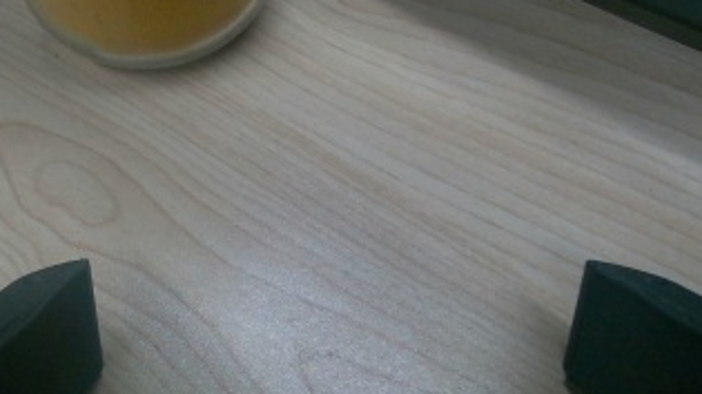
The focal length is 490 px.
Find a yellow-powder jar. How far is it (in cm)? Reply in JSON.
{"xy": [143, 12], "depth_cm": 10.6}
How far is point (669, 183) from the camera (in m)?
0.11
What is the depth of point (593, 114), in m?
0.12
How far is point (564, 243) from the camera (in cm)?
10.3
